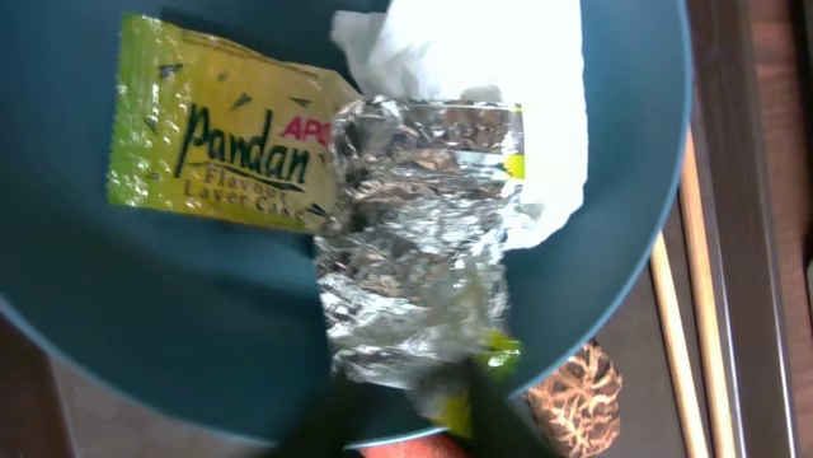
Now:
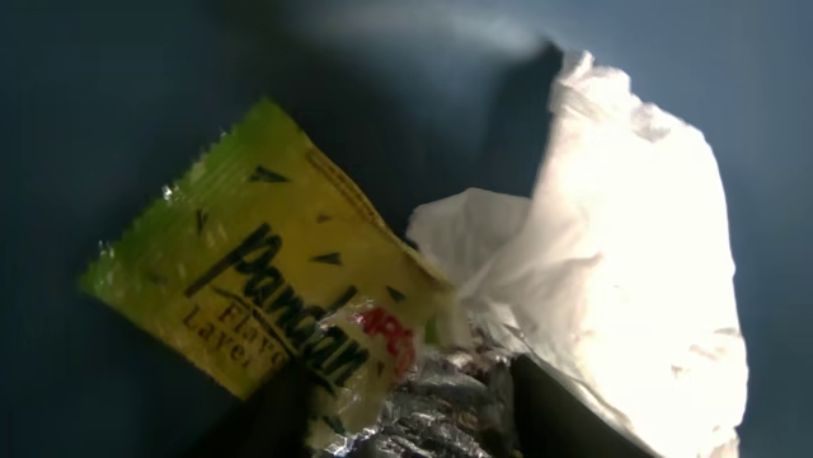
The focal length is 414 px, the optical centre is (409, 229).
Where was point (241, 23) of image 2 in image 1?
out of view
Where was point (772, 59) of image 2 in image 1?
out of view
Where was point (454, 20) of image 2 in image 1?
out of view
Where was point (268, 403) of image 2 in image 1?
on the gripper
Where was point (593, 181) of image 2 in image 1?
out of view
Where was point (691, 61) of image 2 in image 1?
out of view
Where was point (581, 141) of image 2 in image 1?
out of view
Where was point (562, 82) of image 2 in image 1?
out of view
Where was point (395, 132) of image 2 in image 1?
out of view
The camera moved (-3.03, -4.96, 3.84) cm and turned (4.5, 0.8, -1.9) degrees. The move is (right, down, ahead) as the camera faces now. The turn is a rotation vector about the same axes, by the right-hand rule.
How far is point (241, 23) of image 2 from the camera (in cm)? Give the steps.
Same point in image 1: out of view, so can't triangulate
Depth ≈ 9.2 cm
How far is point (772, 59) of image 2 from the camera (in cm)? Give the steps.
Same point in image 1: out of view, so can't triangulate
Depth ≈ 9.7 cm
